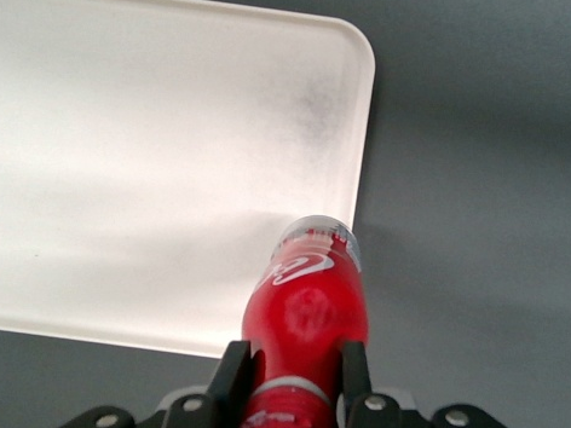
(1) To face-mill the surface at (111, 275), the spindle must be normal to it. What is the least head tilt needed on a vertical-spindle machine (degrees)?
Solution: 1
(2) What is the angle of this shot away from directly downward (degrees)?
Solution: 9
